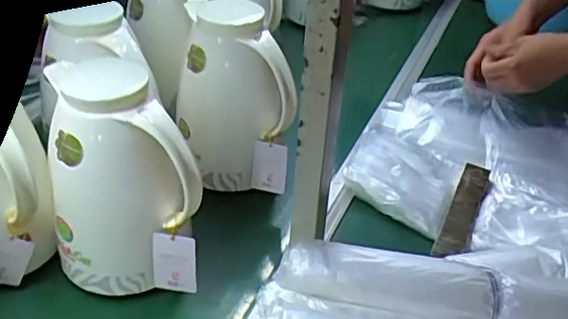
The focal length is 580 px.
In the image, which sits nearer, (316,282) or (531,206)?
(316,282)

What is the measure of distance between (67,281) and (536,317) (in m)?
0.53

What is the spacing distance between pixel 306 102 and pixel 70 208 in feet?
0.96

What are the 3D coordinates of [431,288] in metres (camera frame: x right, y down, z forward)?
(0.154, 0.134, 0.608)

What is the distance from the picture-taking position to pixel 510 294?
61.0cm

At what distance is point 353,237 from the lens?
89.7cm

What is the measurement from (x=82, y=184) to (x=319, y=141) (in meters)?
0.26

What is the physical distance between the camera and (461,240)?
78.2 cm

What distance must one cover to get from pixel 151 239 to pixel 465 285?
13.67 inches

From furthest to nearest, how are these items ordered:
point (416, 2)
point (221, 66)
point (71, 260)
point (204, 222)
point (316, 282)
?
point (416, 2) > point (204, 222) > point (221, 66) > point (71, 260) > point (316, 282)

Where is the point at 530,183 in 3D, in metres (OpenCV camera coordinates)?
(0.377, 0.037, 0.890)

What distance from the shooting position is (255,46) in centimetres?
74.1

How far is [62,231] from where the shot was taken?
654 mm

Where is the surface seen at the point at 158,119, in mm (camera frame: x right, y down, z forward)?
(-127, -40, 586)

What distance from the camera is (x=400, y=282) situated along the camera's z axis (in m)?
0.60

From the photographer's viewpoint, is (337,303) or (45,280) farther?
(45,280)

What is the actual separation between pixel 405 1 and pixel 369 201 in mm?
817

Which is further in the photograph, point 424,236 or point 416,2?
point 416,2

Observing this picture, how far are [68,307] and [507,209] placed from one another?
1.963ft

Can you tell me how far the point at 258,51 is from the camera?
0.74 meters

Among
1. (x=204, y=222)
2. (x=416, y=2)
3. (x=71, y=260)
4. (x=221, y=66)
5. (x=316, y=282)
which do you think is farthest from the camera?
(x=416, y=2)

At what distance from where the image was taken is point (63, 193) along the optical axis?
2.073ft

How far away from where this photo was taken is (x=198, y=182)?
611 mm
